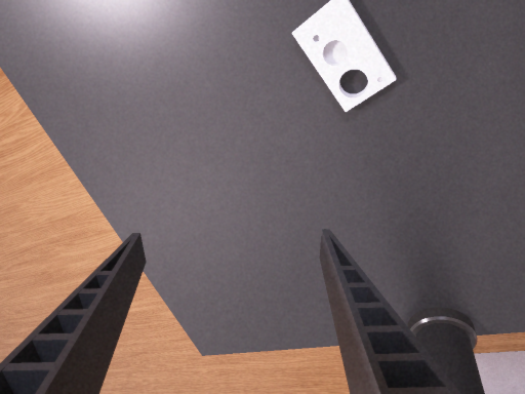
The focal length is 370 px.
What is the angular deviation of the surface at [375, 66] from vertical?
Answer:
90 degrees.
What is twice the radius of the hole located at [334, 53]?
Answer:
2.5 centimeters.
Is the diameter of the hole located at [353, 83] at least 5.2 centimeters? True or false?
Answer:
False.
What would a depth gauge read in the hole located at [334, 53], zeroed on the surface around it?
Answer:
1.2 centimeters.
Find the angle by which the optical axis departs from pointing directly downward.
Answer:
34 degrees.
